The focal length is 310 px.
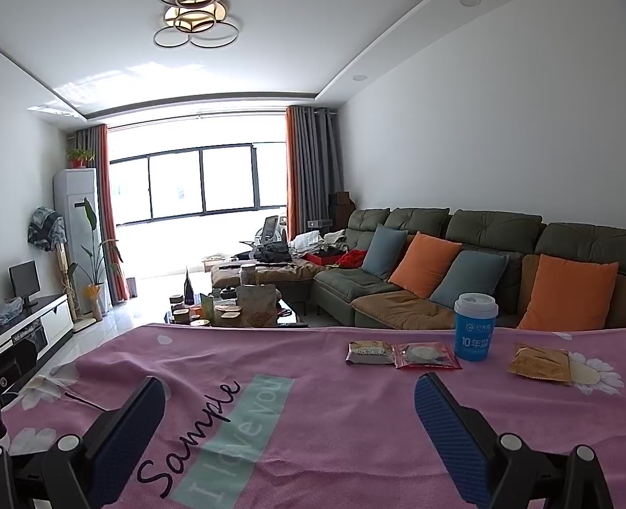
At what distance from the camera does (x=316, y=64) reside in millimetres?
2696

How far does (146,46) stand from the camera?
180.0 centimetres

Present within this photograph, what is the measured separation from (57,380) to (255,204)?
199.23 inches

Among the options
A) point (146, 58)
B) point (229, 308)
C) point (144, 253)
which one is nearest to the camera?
point (229, 308)

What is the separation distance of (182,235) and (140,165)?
141.1 centimetres

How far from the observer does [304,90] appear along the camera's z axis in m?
3.426

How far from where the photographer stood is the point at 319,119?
3853mm

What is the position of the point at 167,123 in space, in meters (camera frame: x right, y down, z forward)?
(-1.912, -1.853, 3.622)

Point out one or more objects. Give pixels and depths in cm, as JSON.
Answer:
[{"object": "brownish wrapper", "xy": [369, 351], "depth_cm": 36.0}, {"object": "golden wrapper", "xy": [540, 364], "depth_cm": 27.9}, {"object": "red wrapper", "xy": [427, 355], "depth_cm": 35.2}, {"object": "white lid", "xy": [476, 305], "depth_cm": 33.5}]

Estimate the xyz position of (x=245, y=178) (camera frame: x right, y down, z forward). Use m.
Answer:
(-1.127, -1.304, 5.094)

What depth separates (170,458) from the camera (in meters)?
0.189

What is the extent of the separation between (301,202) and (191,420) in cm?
374.7

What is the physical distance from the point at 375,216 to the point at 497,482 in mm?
2866

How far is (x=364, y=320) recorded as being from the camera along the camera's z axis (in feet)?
5.528

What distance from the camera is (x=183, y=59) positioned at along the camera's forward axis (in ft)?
7.271

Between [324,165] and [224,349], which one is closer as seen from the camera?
[224,349]

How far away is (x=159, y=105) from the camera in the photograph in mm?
3016

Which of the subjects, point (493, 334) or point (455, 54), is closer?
point (493, 334)
